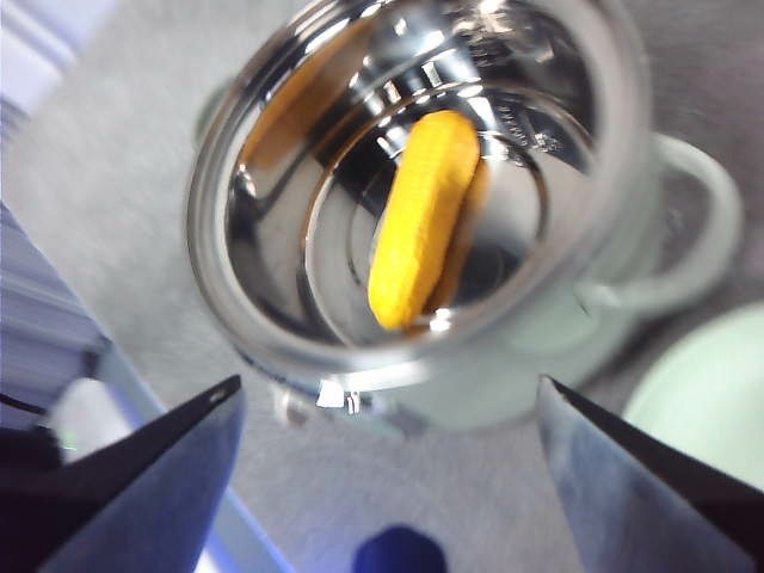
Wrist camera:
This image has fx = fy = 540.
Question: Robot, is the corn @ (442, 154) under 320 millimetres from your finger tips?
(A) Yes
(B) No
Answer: (A) Yes

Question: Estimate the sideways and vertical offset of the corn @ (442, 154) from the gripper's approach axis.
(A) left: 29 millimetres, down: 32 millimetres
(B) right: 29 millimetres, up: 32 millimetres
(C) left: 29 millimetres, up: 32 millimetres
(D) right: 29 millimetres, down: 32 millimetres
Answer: (B) right: 29 millimetres, up: 32 millimetres

